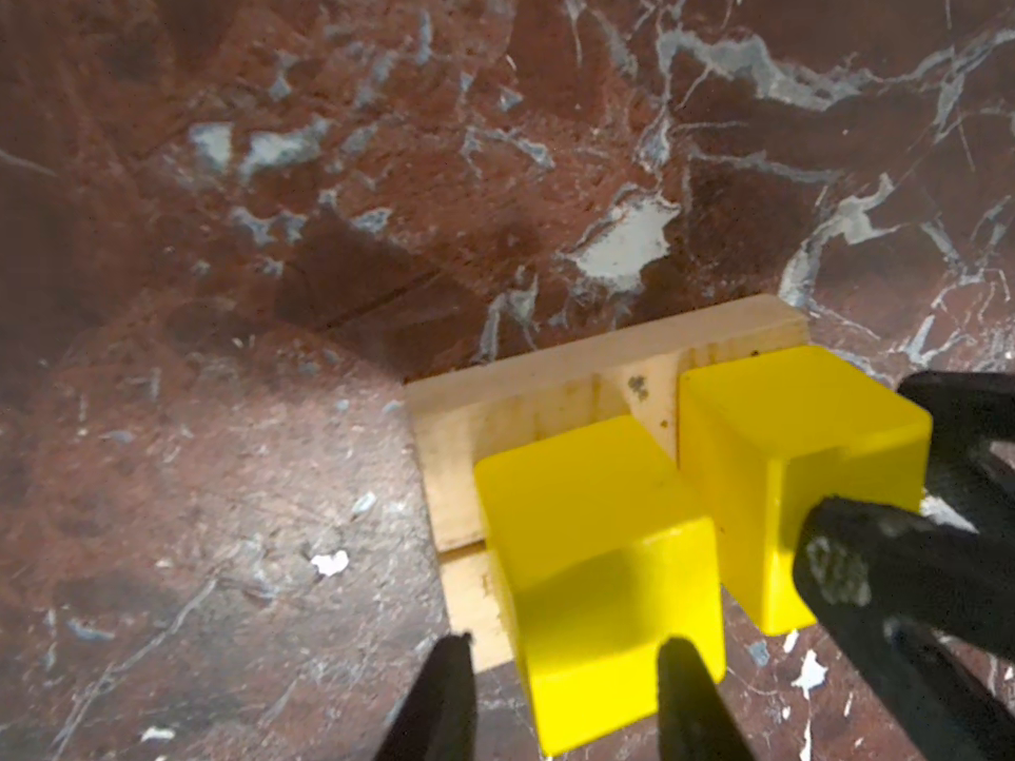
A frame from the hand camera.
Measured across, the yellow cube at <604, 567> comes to 3.1 centimeters.
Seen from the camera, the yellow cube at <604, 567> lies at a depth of 9.7 centimeters.
